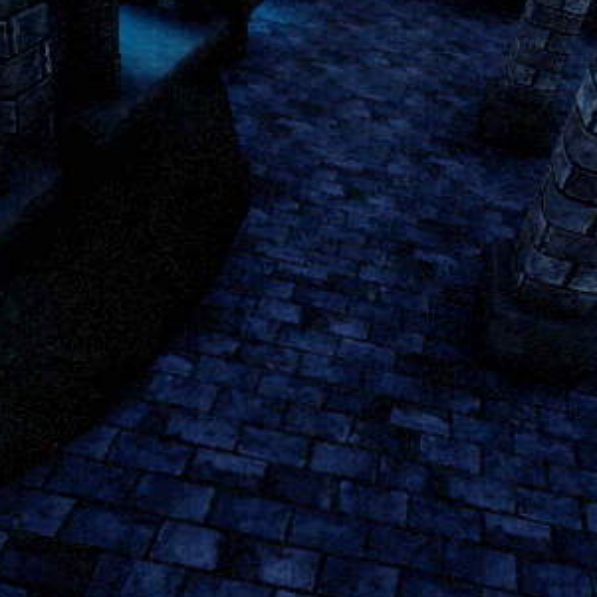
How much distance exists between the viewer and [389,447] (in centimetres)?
365

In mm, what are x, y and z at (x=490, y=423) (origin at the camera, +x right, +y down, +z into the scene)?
(1159, 728, 3810)

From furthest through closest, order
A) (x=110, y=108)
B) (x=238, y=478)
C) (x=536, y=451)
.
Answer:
(x=110, y=108) > (x=536, y=451) > (x=238, y=478)

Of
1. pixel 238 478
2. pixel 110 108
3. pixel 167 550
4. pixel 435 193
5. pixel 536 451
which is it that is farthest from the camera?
pixel 435 193

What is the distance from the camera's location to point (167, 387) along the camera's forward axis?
380 centimetres

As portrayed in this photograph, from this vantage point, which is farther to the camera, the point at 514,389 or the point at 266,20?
the point at 266,20

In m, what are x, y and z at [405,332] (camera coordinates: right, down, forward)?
(0.73, 0.21, 4.26)

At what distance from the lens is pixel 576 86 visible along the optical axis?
786 cm

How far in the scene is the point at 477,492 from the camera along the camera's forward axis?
138 inches

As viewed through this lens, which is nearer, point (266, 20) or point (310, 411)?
point (310, 411)

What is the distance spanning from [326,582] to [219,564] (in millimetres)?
478

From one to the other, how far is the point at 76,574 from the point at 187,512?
0.47 m

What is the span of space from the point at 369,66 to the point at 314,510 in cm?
550

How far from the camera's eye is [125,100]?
474 cm

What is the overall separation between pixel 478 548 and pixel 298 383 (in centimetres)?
130

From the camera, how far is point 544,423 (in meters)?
3.84

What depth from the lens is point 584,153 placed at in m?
3.03

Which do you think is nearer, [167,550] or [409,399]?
[167,550]

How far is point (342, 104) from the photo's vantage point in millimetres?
6469

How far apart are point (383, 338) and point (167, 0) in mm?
3761

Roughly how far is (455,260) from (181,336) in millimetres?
2092

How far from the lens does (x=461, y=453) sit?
365cm

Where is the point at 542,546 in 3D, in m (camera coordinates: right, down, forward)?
(1.26, 1.24, 3.32)
